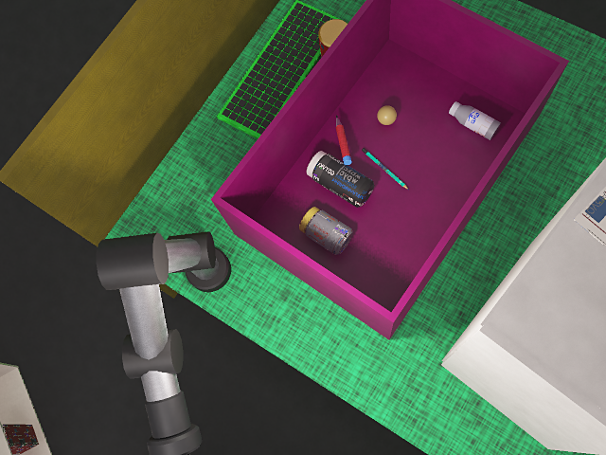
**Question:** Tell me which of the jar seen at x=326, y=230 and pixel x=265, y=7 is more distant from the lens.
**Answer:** Pixel x=265, y=7

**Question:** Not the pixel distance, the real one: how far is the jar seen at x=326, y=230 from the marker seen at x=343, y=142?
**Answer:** Roughly 0.7 feet

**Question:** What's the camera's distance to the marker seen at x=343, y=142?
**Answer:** Roughly 4.4 feet

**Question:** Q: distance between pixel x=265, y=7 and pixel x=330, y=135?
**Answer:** Roughly 1.8 feet

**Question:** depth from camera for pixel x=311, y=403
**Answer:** Roughly 6.9 feet

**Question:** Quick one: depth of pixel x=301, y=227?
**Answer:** Roughly 4.3 feet

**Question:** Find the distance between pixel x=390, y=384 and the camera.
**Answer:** Roughly 4.1 feet

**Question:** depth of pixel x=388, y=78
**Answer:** Roughly 4.8 feet

